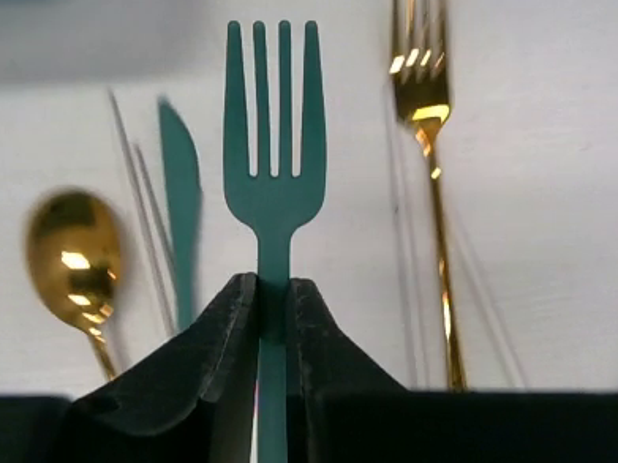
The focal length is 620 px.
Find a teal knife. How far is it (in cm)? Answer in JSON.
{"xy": [182, 179], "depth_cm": 25.0}
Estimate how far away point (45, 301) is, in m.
0.247
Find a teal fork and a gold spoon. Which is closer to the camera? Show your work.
Teal fork: at (269, 203), depth ≈ 15.0 cm
Gold spoon: at (73, 240), depth ≈ 24.7 cm
Compare the depths: 15.0 < 24.7
Closer to the camera: teal fork
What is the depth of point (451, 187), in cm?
25.5
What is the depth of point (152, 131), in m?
0.247
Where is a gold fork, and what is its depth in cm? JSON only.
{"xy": [418, 71], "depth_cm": 24.3}
